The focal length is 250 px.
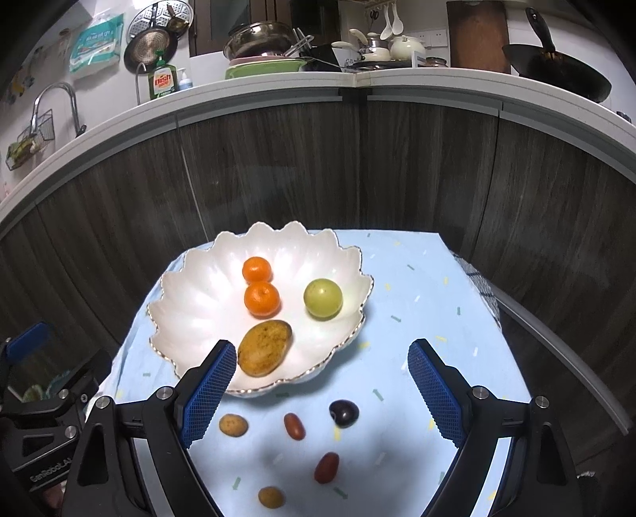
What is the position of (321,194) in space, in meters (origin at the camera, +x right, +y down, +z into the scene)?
(0.000, -0.213, 0.635)

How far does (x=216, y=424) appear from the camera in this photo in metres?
0.21

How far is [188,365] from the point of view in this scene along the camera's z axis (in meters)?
0.23

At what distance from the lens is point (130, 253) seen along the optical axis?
1.446 feet

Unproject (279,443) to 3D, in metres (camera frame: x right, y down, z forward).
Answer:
(-0.041, 0.166, 0.196)

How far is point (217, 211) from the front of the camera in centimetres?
51.3

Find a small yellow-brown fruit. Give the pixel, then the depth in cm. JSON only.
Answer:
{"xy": [233, 424], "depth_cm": 19.3}

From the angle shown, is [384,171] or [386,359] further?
[384,171]

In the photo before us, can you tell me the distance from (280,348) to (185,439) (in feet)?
0.65

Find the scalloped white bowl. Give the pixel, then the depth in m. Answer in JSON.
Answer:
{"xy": [191, 286], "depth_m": 0.332}

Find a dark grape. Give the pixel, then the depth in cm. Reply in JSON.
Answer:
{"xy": [344, 413], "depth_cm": 20.1}

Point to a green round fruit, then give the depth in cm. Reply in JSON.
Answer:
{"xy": [323, 297], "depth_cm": 28.8}

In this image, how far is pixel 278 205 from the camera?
588 millimetres

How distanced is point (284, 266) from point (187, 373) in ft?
1.00

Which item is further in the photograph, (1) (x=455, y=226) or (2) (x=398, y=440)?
(1) (x=455, y=226)

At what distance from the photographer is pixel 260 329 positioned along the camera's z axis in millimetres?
262

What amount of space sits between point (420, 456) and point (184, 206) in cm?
58.8

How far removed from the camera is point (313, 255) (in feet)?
1.21

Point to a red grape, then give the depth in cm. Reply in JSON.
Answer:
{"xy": [294, 426], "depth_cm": 19.9}

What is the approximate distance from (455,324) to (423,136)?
1.215ft

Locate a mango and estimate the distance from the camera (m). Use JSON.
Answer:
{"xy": [264, 348], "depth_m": 0.242}

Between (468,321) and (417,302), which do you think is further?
(417,302)

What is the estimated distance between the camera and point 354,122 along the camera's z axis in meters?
0.56
